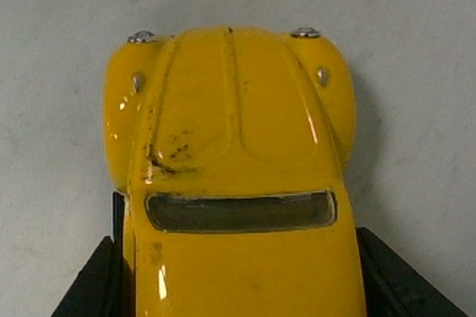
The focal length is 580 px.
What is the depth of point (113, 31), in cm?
12.6
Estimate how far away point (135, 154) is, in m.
0.093
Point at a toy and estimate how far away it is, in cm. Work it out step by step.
Location: (233, 201)
Endpoints: (124, 250), (355, 241)
Apparent size = sqrt((355 - 124)^2 + (250 - 241)^2) = 231 px
Real size: about 3.5 cm
Distance from the camera = focal length * real size / apparent size = 580 * 3.5 / 231 = 8.8 cm
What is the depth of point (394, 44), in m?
0.128
